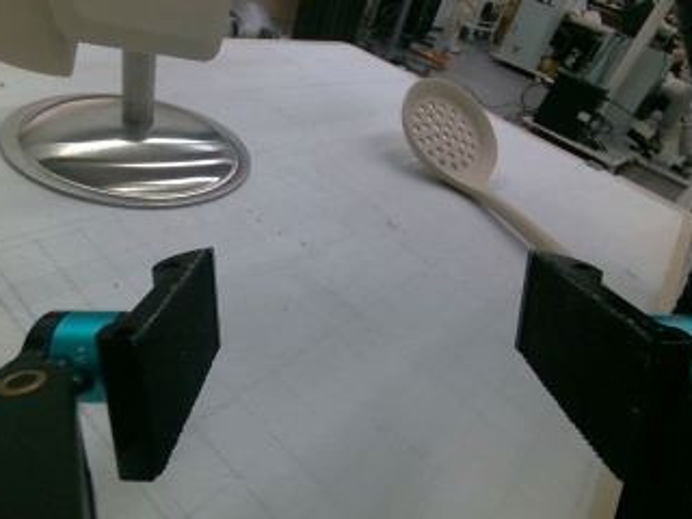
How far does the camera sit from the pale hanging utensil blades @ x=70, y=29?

Roughly 21.1 cm from the viewpoint.

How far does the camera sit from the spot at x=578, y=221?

Roughly 42.5 cm from the viewpoint.

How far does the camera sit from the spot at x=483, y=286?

Roughly 29.1 cm from the viewpoint.

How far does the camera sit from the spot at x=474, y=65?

Roughly 373.8 cm from the viewpoint.

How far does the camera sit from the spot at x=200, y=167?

Roughly 29.3 cm from the viewpoint.

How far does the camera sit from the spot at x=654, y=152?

Roughly 314.3 cm from the viewpoint.

